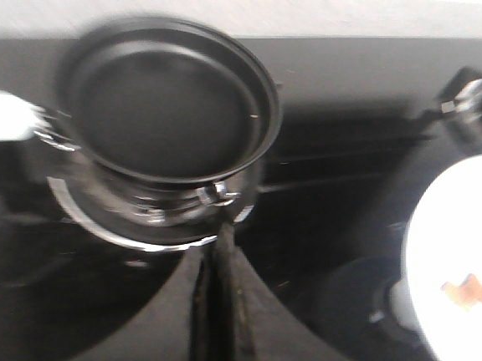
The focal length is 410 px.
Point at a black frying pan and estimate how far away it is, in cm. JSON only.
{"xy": [170, 104], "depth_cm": 33.4}
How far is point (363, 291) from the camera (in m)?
0.34
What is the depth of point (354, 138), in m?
0.43
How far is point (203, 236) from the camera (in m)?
0.33
